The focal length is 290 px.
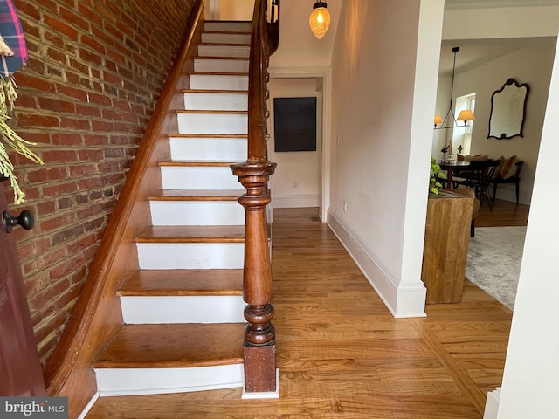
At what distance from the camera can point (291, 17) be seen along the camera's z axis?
336 cm

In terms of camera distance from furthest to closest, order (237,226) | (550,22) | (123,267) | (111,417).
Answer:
1. (550,22)
2. (237,226)
3. (123,267)
4. (111,417)

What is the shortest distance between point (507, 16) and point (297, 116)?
9.50ft

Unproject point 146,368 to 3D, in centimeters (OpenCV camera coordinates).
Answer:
(-58, 69, 124)

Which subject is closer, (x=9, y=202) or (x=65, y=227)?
(x=9, y=202)

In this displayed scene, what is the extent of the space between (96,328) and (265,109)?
57.5 inches

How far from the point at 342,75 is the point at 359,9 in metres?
0.68

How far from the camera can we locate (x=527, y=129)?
198 inches

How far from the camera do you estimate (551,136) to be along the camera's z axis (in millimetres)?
625

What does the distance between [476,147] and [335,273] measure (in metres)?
5.87

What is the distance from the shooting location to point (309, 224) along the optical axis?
411cm

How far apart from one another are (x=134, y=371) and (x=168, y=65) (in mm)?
2238

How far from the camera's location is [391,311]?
1.91 metres

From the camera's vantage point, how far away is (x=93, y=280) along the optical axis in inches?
50.7

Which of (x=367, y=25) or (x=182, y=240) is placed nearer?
(x=182, y=240)

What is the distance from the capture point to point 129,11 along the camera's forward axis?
172 centimetres

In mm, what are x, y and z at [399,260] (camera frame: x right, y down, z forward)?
(783, 333, 1864)

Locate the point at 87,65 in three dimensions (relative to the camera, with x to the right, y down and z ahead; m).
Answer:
(-0.88, -0.66, 1.32)

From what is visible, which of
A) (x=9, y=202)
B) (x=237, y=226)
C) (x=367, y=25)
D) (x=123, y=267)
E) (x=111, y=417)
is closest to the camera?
(x=9, y=202)

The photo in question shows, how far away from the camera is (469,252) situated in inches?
116

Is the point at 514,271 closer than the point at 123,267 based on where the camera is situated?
No

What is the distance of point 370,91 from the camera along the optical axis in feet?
7.67

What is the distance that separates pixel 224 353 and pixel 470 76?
25.8ft
